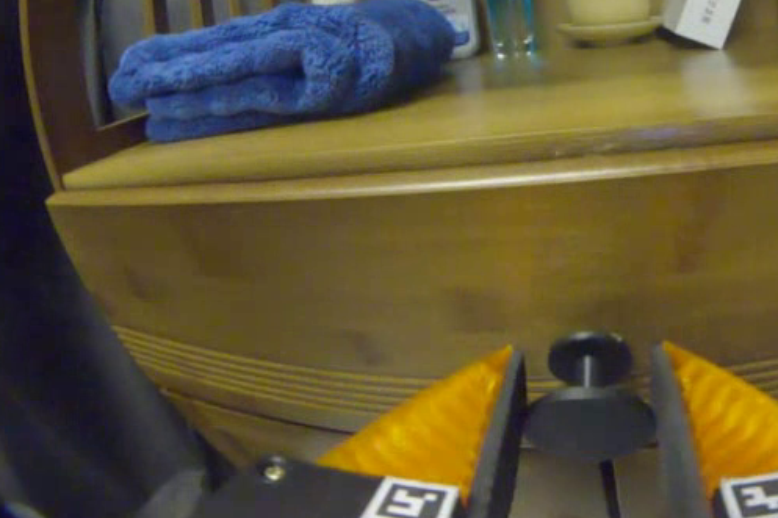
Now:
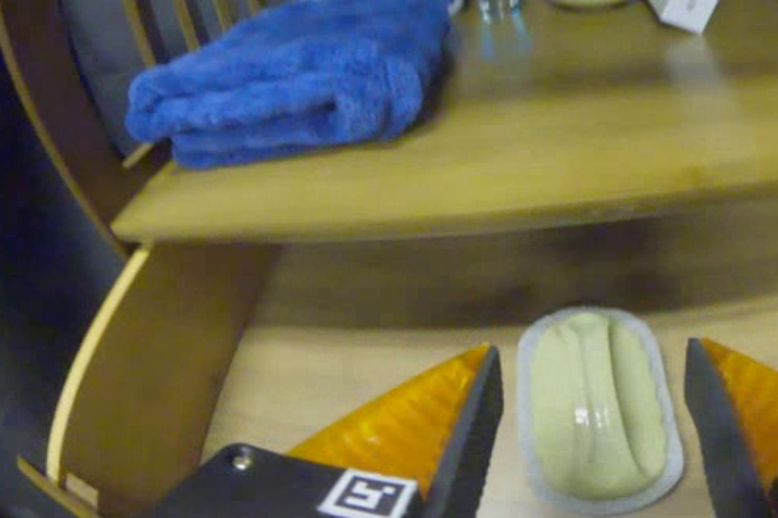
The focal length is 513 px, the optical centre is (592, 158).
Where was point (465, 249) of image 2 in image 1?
hidden
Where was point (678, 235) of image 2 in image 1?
hidden
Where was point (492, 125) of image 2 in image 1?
[468, 101]
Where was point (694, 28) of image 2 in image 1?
[712, 43]
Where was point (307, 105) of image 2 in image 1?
[273, 60]
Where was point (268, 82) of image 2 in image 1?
[242, 40]
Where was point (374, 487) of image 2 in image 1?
on the gripper
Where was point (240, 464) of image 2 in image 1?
on the gripper
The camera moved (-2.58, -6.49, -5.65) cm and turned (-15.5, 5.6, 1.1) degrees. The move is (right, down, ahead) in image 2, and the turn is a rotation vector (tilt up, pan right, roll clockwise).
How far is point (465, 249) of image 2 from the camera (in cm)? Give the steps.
Same point in image 1: hidden, so can't triangulate
Depth ≈ 33.8 cm
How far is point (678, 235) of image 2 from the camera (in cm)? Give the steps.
Same point in image 1: hidden, so can't triangulate
Depth ≈ 33.7 cm
